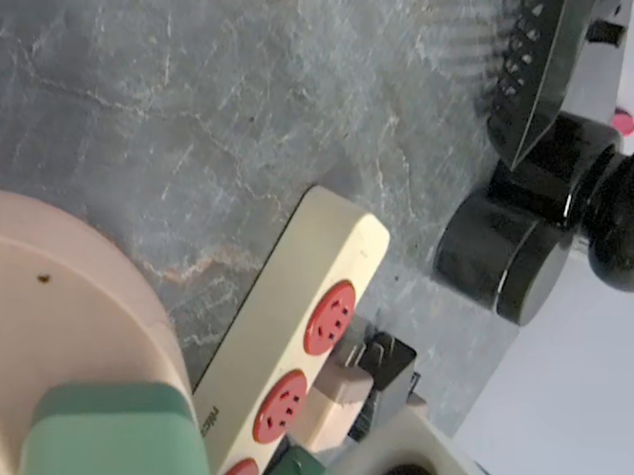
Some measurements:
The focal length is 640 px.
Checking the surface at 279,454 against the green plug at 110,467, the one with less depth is the green plug at 110,467.
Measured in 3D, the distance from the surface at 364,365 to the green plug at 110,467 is 36.6 centimeters.
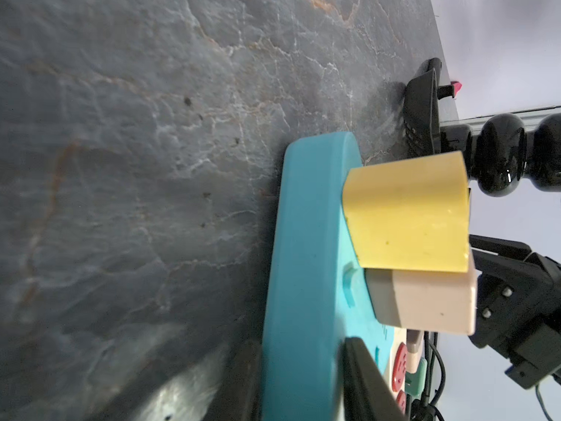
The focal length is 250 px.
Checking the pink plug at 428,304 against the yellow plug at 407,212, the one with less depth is the yellow plug.
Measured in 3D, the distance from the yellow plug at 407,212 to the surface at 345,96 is 10.9 centimeters.
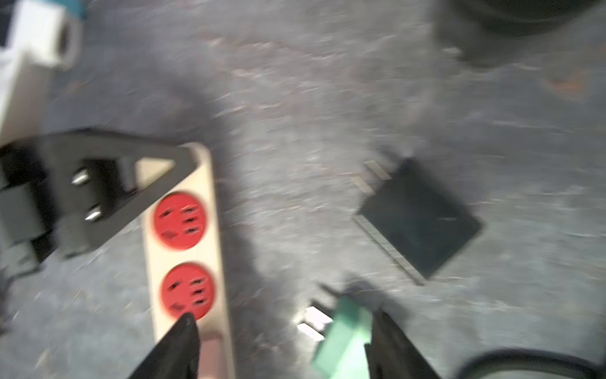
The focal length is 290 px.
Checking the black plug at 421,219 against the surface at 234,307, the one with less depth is the black plug at 421,219.
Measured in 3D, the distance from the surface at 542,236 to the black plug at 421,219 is 7.5 centimeters.
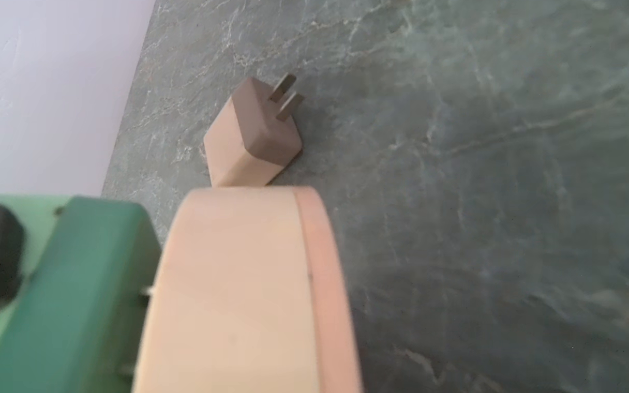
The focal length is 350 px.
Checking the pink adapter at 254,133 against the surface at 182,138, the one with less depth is the pink adapter at 254,133.
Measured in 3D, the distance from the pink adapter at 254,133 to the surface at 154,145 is 16.7 centimeters.
